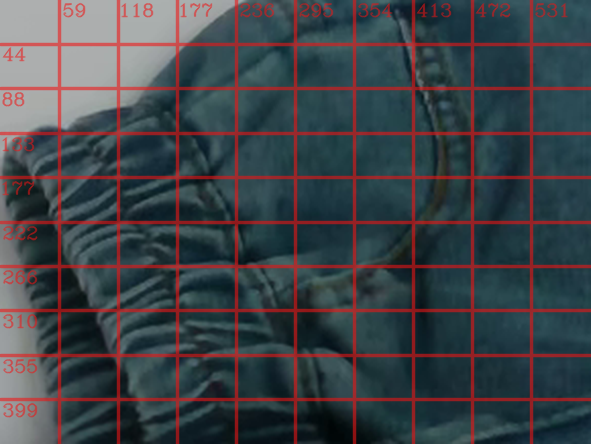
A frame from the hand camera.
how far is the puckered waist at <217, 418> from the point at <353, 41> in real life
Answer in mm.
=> 121
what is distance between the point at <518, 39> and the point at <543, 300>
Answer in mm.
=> 84
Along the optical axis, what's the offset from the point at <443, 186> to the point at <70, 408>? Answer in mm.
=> -45
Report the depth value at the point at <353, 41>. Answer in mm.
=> 333
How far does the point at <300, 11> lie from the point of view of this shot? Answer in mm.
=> 334
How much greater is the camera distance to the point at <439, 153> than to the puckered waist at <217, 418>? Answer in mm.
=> 62
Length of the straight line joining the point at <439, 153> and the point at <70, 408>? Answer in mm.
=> 115
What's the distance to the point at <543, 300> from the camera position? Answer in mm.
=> 298
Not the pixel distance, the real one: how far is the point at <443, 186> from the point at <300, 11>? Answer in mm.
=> 62
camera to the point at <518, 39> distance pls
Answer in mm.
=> 346
